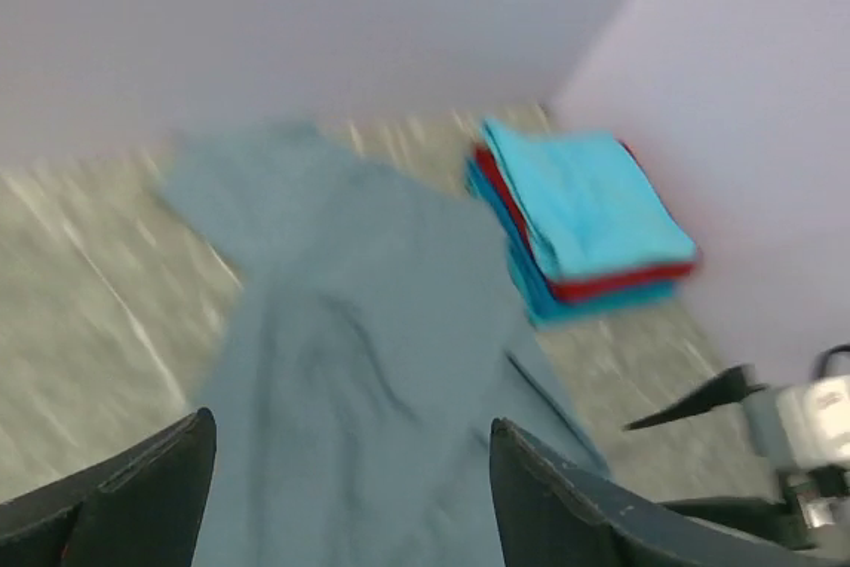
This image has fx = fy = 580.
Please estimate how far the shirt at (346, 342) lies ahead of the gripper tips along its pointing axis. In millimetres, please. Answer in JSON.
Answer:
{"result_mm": 280}
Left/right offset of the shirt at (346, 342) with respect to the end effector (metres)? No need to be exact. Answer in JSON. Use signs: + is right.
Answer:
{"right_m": -0.02}
